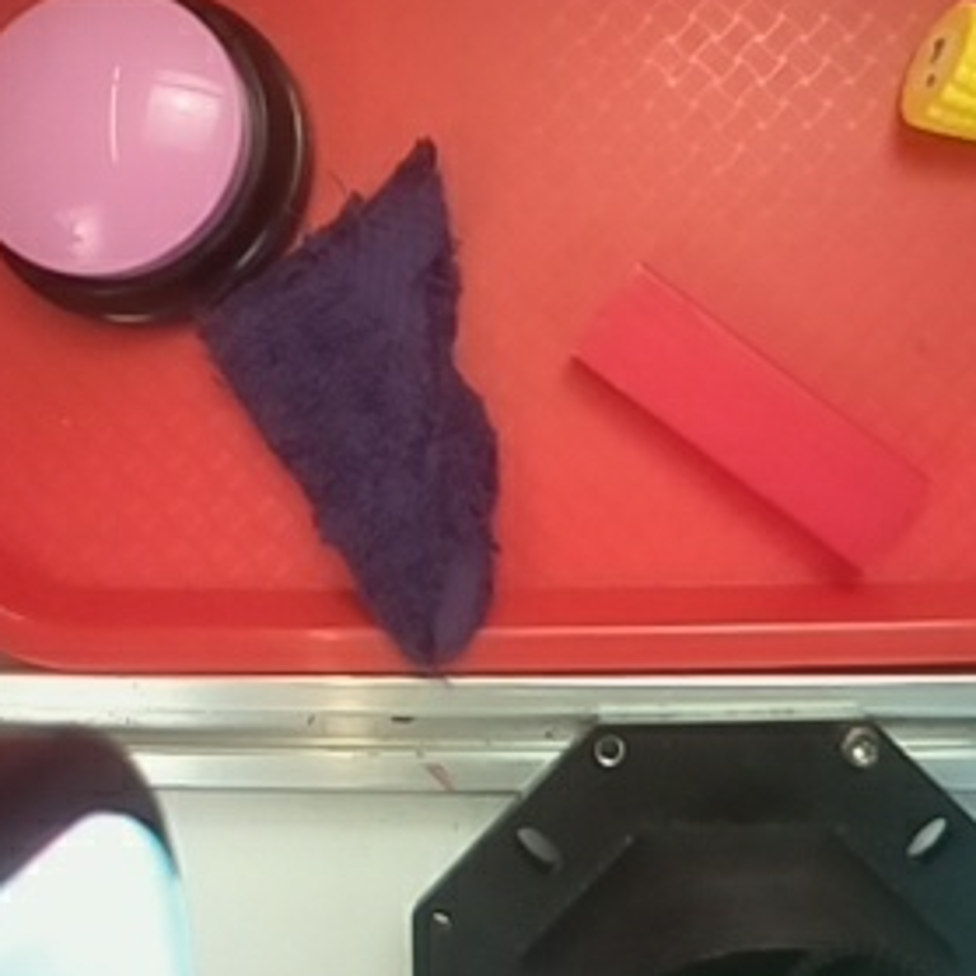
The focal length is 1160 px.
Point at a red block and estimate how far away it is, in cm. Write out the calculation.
Position in the image: (750, 418)
Opposite edges: (604, 309), (904, 534)
Size in the image = sqrt((904 - 604)^2 + (534 - 309)^2) = 375 px
True size ≈ 9.3 cm
Depth = focal length * true size / size in the image = 1160 * 9.3 / 375 = 28.8 cm
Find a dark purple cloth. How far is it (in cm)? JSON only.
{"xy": [376, 390], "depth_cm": 28.6}
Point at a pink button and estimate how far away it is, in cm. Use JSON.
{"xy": [106, 127], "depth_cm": 26.6}
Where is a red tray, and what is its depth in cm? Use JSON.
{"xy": [617, 547], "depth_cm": 29.4}
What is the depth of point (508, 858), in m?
0.28
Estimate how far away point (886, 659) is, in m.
0.29
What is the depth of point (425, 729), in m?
0.29
